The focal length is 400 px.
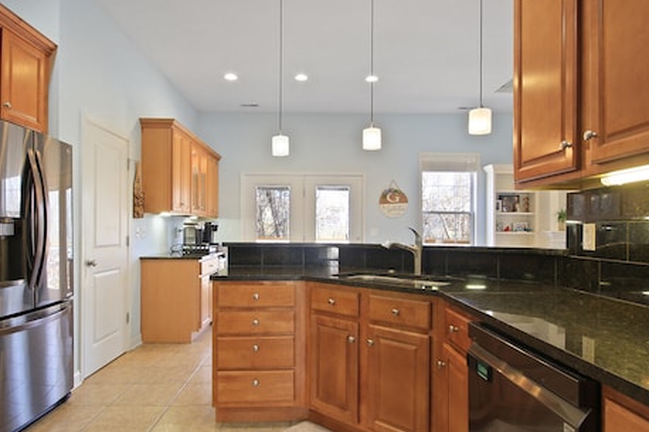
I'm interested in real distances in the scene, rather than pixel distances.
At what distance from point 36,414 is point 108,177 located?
1.95m

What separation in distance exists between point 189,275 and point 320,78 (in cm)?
281

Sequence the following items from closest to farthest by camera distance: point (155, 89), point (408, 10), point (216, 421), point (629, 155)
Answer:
point (629, 155) → point (216, 421) → point (408, 10) → point (155, 89)

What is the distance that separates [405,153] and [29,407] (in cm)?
550

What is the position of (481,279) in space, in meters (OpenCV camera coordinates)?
(0.89, 0.37, 2.29)

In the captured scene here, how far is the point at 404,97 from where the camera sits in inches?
222

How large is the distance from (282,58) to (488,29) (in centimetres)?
208

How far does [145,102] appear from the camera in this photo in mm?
4329

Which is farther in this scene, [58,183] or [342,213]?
[342,213]

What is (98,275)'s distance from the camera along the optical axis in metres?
3.34

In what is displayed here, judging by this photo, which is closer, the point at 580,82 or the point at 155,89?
the point at 580,82

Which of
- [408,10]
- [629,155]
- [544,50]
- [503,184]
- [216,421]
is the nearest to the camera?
[629,155]

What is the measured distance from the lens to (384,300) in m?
2.05

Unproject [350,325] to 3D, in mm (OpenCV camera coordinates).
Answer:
(145, 608, 2206)

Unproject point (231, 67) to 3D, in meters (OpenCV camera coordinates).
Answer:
(-1.07, -1.71, 4.63)

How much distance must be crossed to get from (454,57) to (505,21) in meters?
0.76

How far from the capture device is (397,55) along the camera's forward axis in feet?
14.4

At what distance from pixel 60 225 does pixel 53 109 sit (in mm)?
873

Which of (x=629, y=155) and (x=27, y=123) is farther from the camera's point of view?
(x=27, y=123)

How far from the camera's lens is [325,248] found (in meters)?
2.96

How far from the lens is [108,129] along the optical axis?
11.6ft

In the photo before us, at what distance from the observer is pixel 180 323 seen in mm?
4151

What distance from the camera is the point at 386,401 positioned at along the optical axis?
6.68 feet
